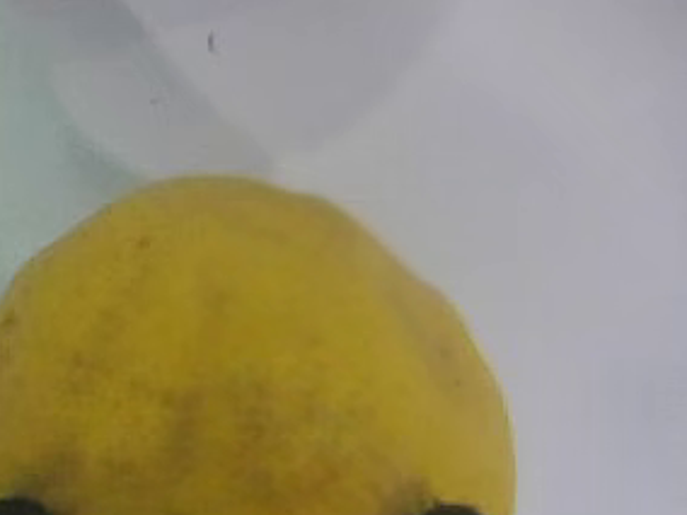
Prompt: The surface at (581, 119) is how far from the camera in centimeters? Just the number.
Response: 27.6

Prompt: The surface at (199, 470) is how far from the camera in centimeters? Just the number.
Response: 10.5

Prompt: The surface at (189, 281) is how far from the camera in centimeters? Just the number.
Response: 12.1

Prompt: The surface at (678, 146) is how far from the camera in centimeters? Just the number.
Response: 27.6

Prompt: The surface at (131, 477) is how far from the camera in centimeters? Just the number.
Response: 10.6

